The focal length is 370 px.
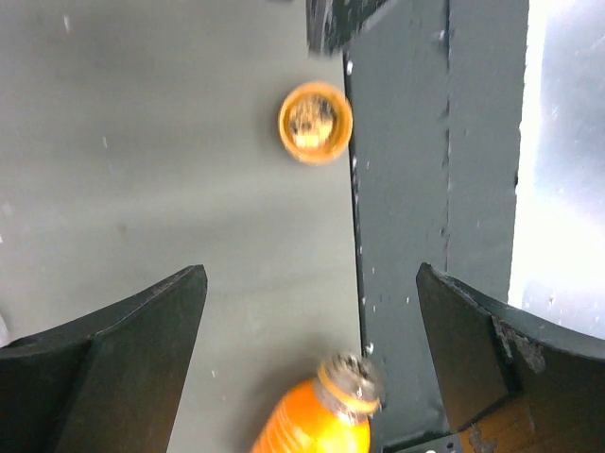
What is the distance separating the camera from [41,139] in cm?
18.0

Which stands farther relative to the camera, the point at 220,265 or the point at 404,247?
the point at 404,247

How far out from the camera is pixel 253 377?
247 mm

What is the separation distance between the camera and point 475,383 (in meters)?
0.10

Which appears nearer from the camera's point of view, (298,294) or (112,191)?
(112,191)

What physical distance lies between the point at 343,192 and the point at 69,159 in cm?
14.9

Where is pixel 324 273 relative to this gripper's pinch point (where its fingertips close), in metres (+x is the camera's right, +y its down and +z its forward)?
(0.010, 0.011, 0.089)

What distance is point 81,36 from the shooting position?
0.17m

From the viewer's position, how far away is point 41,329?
0.672ft

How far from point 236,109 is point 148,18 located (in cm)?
5.8

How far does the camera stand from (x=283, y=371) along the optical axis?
0.827ft

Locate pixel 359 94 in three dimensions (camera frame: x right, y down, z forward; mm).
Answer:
(30, -76, 211)

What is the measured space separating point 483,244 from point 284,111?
0.540 ft

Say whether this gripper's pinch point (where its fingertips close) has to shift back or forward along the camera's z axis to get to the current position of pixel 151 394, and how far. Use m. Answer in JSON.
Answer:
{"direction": "back", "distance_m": 0.048}

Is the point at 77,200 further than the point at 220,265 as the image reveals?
No

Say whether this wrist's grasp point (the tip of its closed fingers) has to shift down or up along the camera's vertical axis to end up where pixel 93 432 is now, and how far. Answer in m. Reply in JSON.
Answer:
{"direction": "down", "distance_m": 0.024}

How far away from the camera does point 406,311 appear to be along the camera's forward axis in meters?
0.26

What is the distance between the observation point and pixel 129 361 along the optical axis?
0.09 meters

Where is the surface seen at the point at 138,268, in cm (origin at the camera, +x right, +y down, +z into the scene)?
(-9.6, 2.4, 20.9)

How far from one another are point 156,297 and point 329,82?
0.15 m

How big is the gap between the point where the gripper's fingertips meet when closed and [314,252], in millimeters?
84

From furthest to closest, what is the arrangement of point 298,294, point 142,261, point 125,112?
point 298,294
point 142,261
point 125,112

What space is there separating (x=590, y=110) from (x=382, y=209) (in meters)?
0.16

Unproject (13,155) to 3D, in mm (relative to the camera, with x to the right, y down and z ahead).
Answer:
(-144, -35, 179)

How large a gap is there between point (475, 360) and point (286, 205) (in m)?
0.14

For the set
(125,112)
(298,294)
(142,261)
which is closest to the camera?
(125,112)

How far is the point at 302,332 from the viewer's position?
247 millimetres
